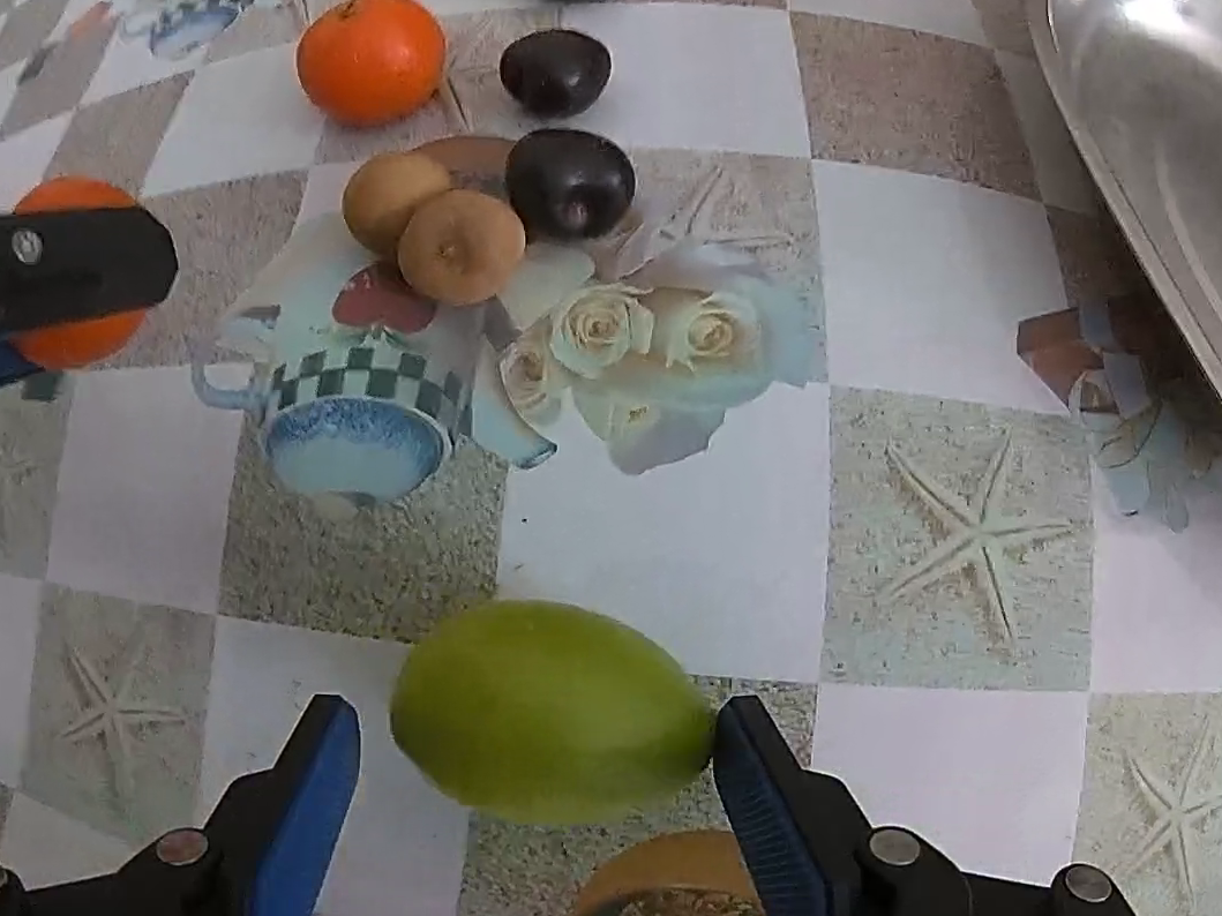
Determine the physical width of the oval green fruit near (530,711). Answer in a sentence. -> A grasp on the oval green fruit near (530,711) requires a jaw opening of about 35 millimetres.
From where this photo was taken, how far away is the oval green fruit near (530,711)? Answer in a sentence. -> The oval green fruit near (530,711) has a depth from the camera of 100 millimetres.
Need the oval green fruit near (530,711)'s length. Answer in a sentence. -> At full length, the oval green fruit near (530,711) measures close to 51 millimetres.
